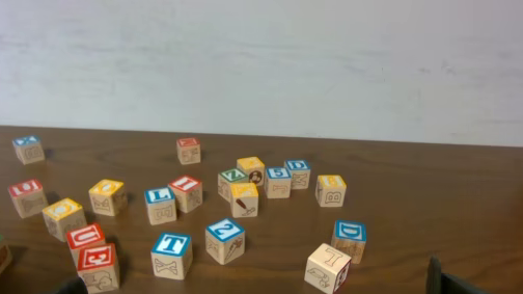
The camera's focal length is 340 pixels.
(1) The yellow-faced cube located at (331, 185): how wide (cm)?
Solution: Approx. 3.6 cm.
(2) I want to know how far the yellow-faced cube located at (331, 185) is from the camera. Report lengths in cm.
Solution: Approx. 42.4 cm.
